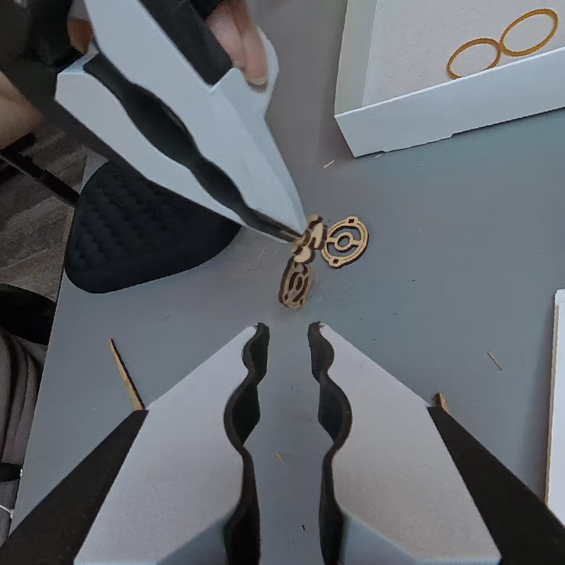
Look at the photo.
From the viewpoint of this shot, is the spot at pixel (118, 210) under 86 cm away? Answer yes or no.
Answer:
yes
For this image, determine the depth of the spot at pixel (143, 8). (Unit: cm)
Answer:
approximately 13.5 cm
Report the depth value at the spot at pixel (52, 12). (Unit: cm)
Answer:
approximately 15.6 cm
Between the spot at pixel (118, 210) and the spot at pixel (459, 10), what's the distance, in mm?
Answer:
approximately 271 mm
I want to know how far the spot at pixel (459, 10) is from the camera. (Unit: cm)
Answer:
approximately 28.4 cm
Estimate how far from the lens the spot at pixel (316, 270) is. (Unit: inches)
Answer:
approximately 9.9 in
